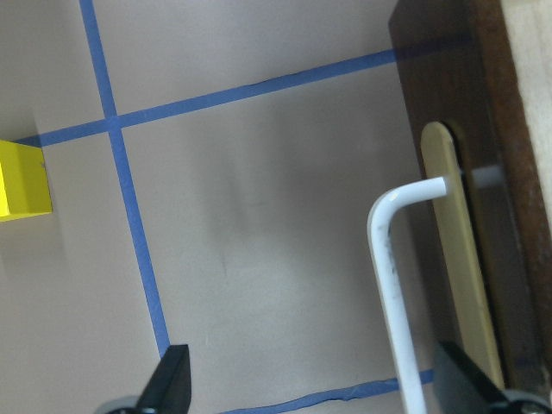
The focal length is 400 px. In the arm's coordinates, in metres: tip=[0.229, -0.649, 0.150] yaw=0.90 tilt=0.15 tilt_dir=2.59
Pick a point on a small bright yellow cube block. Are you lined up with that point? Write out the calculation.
Small bright yellow cube block: at (23, 181)
Going straight down, the gripper lands at: (300, 291)
Offset right in the picture ≈ -0.195 m
Offset up in the picture ≈ 0.084 m
Picture right, in the arm's axes = (cos(yaw), sin(yaw)) = (cos(0.90), sin(0.90)) = (0.622, 0.783)
Picture up, in the arm's axes = (-sin(yaw), cos(yaw)) = (-0.783, 0.622)
Move = offset right × picture right + offset up × picture up = -0.195 × (0.622, 0.783) + 0.084 × (-0.783, 0.622) = (-0.187, -0.100) m
New position = tip + move = (0.229, -0.649) + (-0.187, -0.100) = (0.042, -0.749) m
Distance to move = √((-0.187)² + (-0.100)²) = 0.212 m
Lined up (within 0.02 m)? 0.212 ≥ 0.02, so no
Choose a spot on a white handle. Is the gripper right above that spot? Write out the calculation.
White handle: at (429, 189)
Going straight down, the gripper lands at: (300, 291)
Offset right in the picture ≈ 0.057 m
Offset up in the picture ≈ 0.066 m
Picture right, in the arm's axes = (cos(yaw), sin(yaw)) = (cos(0.90), sin(0.90)) = (0.622, 0.783)
Picture up, in the arm's axes = (-sin(yaw), cos(yaw)) = (-0.783, 0.622)
Move = offset right × picture right + offset up × picture up = 0.057 × (0.622, 0.783) + 0.066 × (-0.783, 0.622) = (-0.016, 0.086) m
New position = tip + move = (0.229, -0.649) + (-0.016, 0.086) = (0.213, -0.563) m
Distance to move = √((-0.016)² + 0.086²) = 0.087 m
Lined up (within 0.02 m)? 0.087 ≥ 0.02, so no
